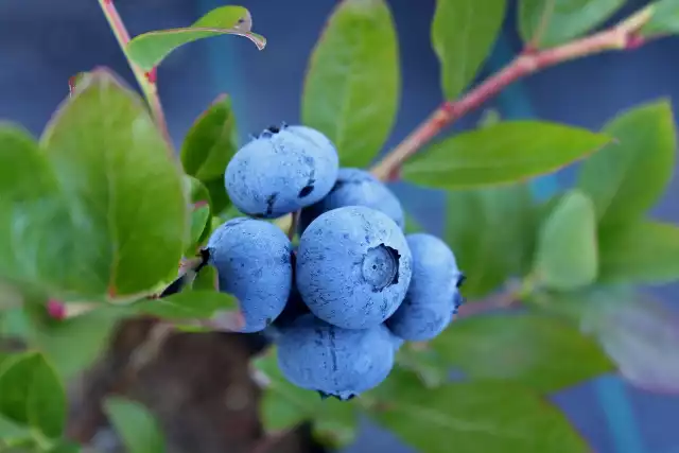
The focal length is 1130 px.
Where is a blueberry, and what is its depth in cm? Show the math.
Location: (352, 266)
Edges: (352, 328), (353, 206)
Size in the image = sqrt((353 - 352)^2 + (328 - 206)^2) = 122 px
Physical size: about 1.5 cm
Distance = focal length * physical size / size in the image = 1130 * 1.5 / 122 = 13.9 cm
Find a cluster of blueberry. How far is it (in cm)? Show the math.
Location: (328, 263)
Edges: (243, 146), (394, 354)
Size in the image = sqrt((394 - 243)^2 + (354 - 146)^2) = 257 px
Physical size: about 3.2 cm
Distance = focal length * physical size / size in the image = 1130 * 3.2 / 257 = 14.1 cm
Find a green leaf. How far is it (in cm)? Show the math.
Location: (500, 155)
Edges: (402, 172), (608, 138)
Size in the image = sqrt((608 - 402)^2 + (172 - 138)^2) = 209 px
Physical size: about 3.3 cm
Distance = focal length * physical size / size in the image = 1130 * 3.3 / 209 = 17.8 cm
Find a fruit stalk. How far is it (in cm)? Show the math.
Location: (507, 77)
Edges: (371, 171), (649, 10)
Size in the image = sqrt((649 - 371)^2 + (171 - 10)^2) = 321 px
Physical size: about 5.3 cm
Distance = focal length * physical size / size in the image = 1130 * 5.3 / 321 = 18.7 cm
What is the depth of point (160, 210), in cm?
12.4
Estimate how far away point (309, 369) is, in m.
0.143
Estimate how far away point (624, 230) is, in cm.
21.1
